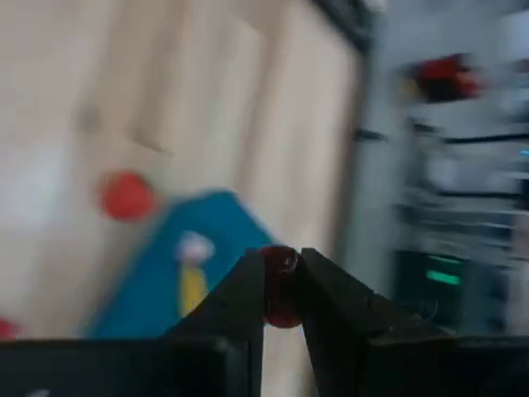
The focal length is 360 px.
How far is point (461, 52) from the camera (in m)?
4.046
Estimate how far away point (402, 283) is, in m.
2.753
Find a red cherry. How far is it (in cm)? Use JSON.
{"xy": [282, 258], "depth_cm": 10.1}
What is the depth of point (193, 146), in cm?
36.6
